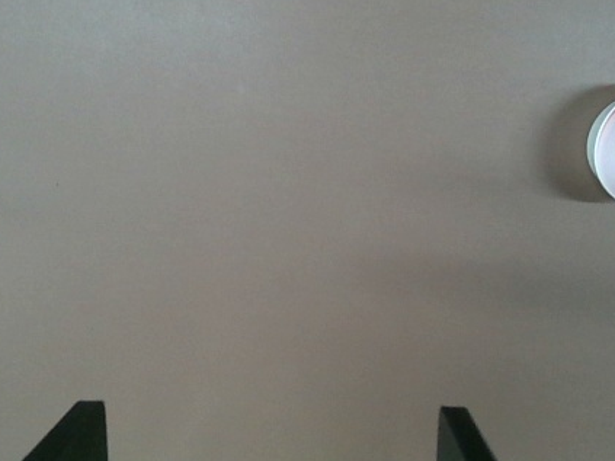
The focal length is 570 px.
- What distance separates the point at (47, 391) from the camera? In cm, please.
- 66.5 cm
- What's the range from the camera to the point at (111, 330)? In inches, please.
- 25.3 in
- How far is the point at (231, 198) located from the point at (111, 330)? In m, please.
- 0.211 m
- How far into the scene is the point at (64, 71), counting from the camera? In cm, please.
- 57.7 cm
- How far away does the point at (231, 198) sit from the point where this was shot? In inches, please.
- 23.6 in
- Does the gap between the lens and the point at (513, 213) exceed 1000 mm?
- no
